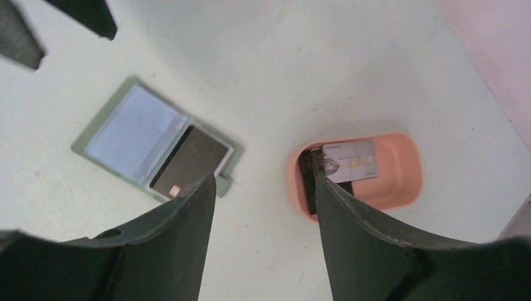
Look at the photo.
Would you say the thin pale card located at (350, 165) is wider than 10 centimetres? Nope.
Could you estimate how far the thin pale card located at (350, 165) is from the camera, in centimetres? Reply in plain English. The thin pale card located at (350, 165) is at a depth of 38 centimetres.
